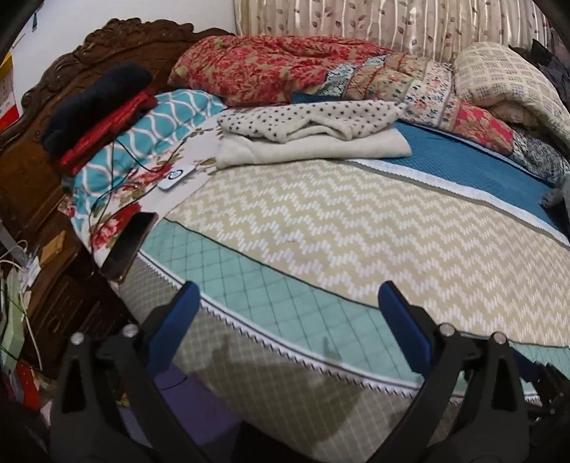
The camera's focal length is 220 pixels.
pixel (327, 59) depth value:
78 cm
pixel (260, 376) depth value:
19 cm
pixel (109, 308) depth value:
48 cm
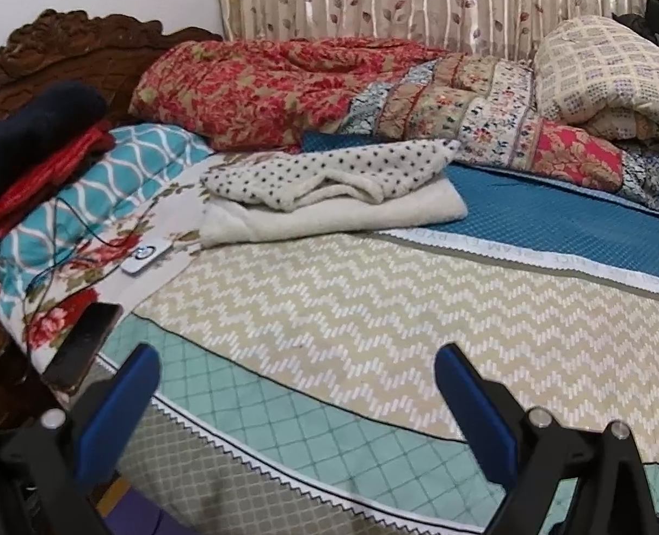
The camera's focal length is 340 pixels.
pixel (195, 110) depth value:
83 cm
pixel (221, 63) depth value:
90 cm
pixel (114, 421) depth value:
7 cm
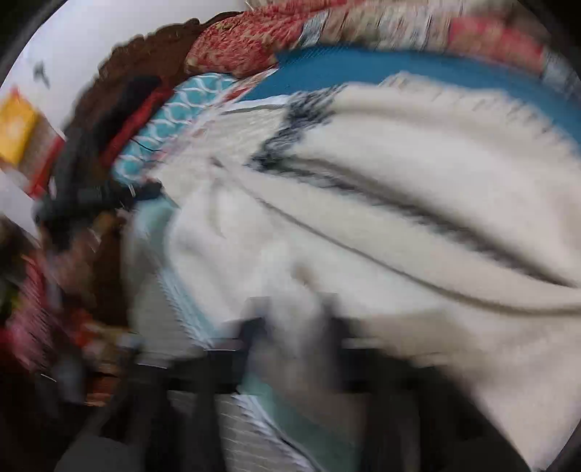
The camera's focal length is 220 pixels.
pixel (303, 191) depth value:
22 cm
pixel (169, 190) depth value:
43 cm
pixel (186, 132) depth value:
67 cm
